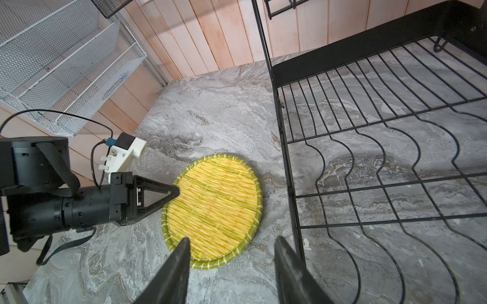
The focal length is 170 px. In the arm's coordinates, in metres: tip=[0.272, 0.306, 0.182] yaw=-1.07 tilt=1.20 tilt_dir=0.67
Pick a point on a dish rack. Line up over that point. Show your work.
Dish rack: at (381, 98)
Where the gripper would land: (286, 276)
Error right in the image: about 0.205 m
Error up in the image: about 0.217 m
Image right, in the arm's axes = (cos(yaw), sin(yaw)) = (cos(-1.07), sin(-1.07)) = (0.480, -0.877)
Image up, in the arm's axes = (-sin(yaw), cos(yaw)) = (0.877, 0.480)
Move = error right * image right + error up * image up = 0.205 * (0.480, -0.877) + 0.217 * (0.877, 0.480) = (0.289, -0.076) m
Goal = tip + move = (0.272, 0.306) + (0.289, -0.076) = (0.561, 0.230) m
Distance to move = sqrt(0.289^2 + (-0.076)^2) = 0.299 m
Lined up to begin with (within 0.02 m)? 0.299 >= 0.02, so no
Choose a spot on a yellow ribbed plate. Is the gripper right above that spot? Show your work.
Yellow ribbed plate: at (213, 213)
Where the gripper would land: (286, 276)
Error right in the image: about -0.100 m
Error up in the image: about 0.086 m
Image right, in the arm's axes = (cos(yaw), sin(yaw)) = (cos(-1.07), sin(-1.07)) = (0.480, -0.877)
Image up, in the arm's axes = (-sin(yaw), cos(yaw)) = (0.877, 0.480)
Move = error right * image right + error up * image up = -0.100 * (0.480, -0.877) + 0.086 * (0.877, 0.480) = (0.027, 0.129) m
Goal = tip + move = (0.272, 0.306) + (0.027, 0.129) = (0.299, 0.435) m
Distance to move = sqrt(0.027^2 + 0.129^2) = 0.132 m
Lined up (within 0.02 m)? 0.132 >= 0.02, so no
